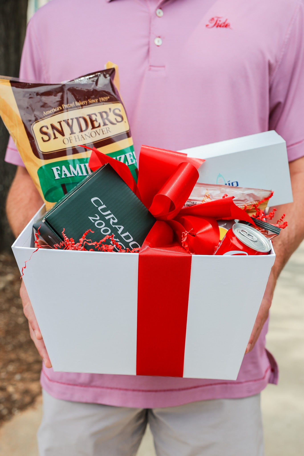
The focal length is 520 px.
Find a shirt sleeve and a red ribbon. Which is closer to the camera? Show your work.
Shirt sleeve: pixel (27, 74), depth ≈ 93.7 cm
Red ribbon: pixel (168, 251), depth ≈ 64.4 cm
Compare the depths: 64.4 < 93.7
Closer: red ribbon
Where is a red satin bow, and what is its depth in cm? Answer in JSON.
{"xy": [173, 194], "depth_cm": 66.8}
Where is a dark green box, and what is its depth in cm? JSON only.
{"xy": [99, 212], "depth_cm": 69.7}
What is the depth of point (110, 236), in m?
0.68
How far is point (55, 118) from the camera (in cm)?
77.6
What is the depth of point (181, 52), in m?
0.88
